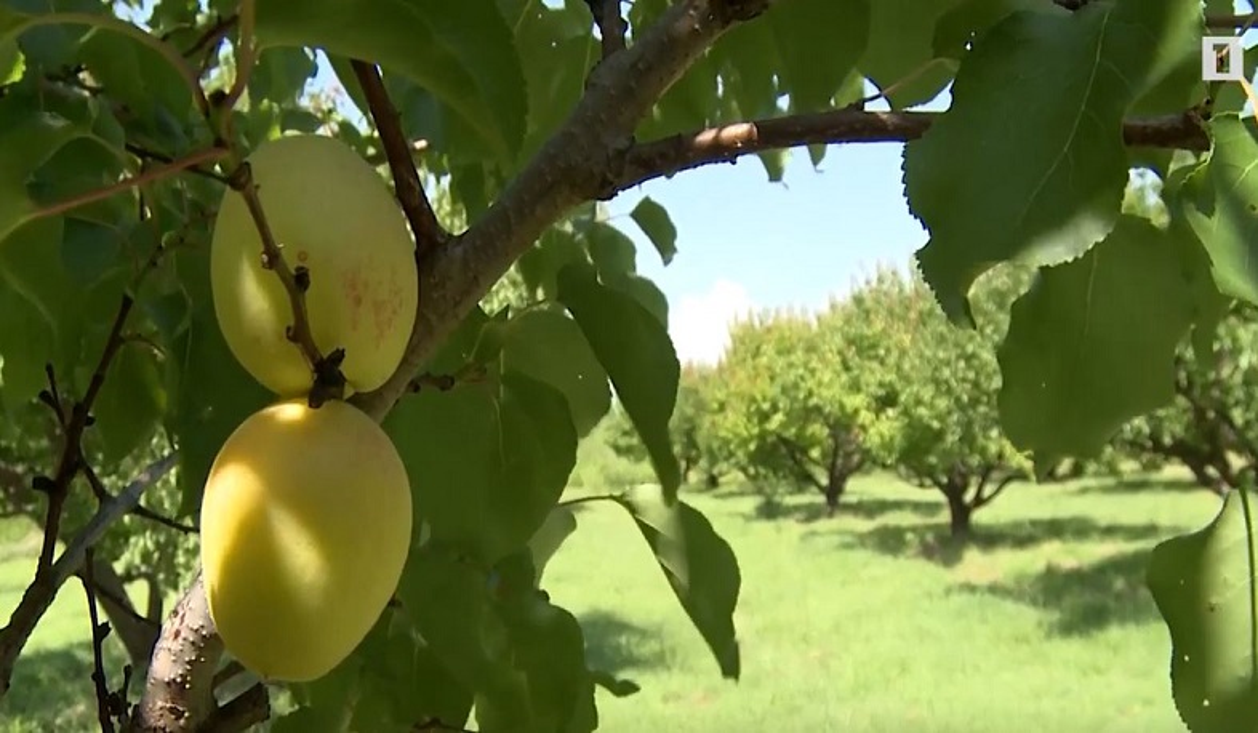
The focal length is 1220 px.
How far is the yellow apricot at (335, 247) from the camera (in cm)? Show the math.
Edge pixels: (300, 134), (300, 396)
True size ≈ 6.4 cm
Size in the image = 396 - 134 = 262 px
Depth = focal length * true size / size in the image = 1220 * 6.4 / 262 = 29.8 cm
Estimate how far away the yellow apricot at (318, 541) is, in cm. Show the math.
Edge pixels: (302, 401), (302, 683)
True size ≈ 6.6 cm
Size in the image = 683 - 401 = 282 px
Depth = focal length * true size / size in the image = 1220 * 6.6 / 282 = 28.6 cm
